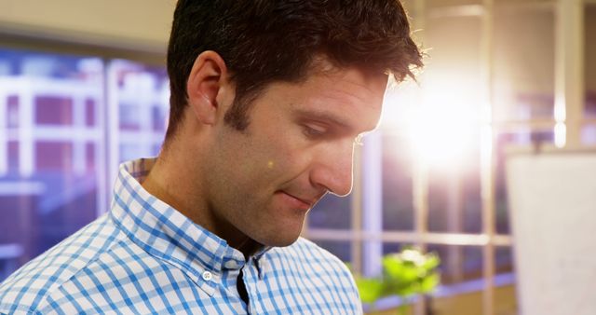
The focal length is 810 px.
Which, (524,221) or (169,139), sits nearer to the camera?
(169,139)

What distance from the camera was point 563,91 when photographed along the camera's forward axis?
3.60 meters

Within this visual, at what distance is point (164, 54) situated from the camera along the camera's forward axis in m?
3.87

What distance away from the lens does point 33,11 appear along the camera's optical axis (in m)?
3.13

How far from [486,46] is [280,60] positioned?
122 inches

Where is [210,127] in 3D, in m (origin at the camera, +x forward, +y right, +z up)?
(0.92, -0.10, 0.03)

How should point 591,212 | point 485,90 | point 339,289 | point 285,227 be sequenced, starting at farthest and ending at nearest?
point 485,90 > point 591,212 > point 339,289 > point 285,227

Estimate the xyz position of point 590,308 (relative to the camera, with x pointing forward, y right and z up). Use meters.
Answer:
(2.27, 0.82, -0.43)

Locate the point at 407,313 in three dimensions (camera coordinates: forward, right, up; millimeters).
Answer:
(4234, 575, -819)

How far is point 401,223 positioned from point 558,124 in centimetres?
98

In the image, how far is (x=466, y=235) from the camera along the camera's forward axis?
3.96 metres

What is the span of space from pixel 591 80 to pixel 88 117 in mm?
2896

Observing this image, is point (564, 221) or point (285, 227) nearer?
point (285, 227)

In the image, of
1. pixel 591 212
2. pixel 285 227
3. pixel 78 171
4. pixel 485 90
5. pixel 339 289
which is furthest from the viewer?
pixel 78 171

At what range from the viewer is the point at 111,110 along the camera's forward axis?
390 cm

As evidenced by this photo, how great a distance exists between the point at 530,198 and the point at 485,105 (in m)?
1.45

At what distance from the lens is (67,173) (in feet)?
16.8

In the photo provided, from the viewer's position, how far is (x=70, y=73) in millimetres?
4902

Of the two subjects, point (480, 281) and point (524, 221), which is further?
point (480, 281)

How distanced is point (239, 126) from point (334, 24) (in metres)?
0.15

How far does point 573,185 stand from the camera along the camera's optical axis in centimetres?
236

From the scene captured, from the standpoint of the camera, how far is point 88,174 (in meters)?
5.16

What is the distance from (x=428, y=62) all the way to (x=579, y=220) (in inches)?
65.1
